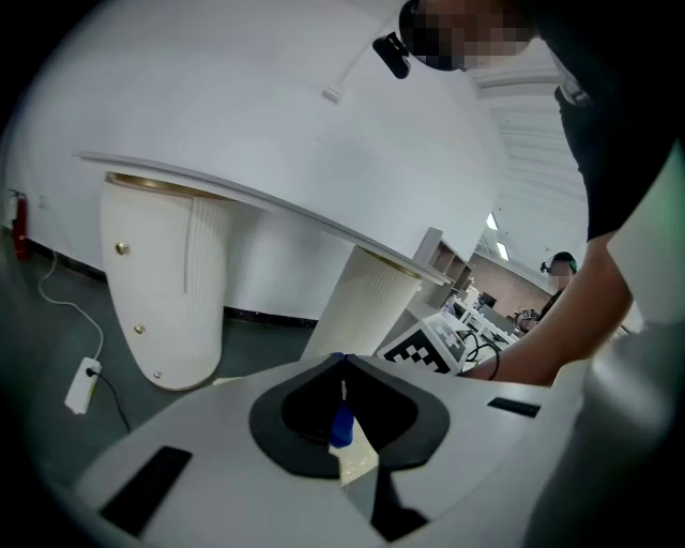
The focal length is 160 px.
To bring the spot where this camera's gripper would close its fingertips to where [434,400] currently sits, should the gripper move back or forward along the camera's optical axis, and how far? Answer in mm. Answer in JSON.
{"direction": "back", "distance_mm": 58}

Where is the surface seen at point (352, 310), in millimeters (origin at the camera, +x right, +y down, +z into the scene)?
(40, 125, 561)

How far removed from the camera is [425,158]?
85.6 centimetres

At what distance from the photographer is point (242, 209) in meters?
0.647

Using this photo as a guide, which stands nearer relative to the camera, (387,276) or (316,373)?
(316,373)

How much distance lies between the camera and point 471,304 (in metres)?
3.430

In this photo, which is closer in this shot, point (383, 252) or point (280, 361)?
point (383, 252)

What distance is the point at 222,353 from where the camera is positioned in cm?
64.9

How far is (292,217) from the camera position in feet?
0.907

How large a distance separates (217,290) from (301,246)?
1.618 ft

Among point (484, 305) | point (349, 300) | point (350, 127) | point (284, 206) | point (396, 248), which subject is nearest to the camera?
point (284, 206)

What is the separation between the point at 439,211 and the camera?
110.1 centimetres

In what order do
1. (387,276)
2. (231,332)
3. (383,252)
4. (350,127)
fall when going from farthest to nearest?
(231,332), (350,127), (387,276), (383,252)

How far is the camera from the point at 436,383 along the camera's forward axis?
6.4 cm

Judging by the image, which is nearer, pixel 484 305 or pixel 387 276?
pixel 387 276

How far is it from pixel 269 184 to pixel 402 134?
0.804m

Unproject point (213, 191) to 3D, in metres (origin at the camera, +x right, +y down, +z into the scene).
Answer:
(-0.198, -0.131, 0.195)

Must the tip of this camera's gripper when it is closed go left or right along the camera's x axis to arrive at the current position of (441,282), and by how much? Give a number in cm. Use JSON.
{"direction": "right", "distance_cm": 31.7}

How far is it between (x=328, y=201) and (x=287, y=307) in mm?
677

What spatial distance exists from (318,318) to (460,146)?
5.723 ft

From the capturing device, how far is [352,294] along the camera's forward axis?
55.2cm

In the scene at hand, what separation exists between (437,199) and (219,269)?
135.5 cm

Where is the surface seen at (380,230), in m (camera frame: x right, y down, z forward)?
(0.245, -0.283, 0.983)

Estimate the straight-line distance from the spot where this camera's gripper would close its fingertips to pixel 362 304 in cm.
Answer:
43.9

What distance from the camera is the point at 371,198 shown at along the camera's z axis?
863 mm

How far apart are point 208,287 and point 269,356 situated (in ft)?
1.916

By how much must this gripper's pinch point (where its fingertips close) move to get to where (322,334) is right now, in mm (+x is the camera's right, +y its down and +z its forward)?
(-86, 193, 541)
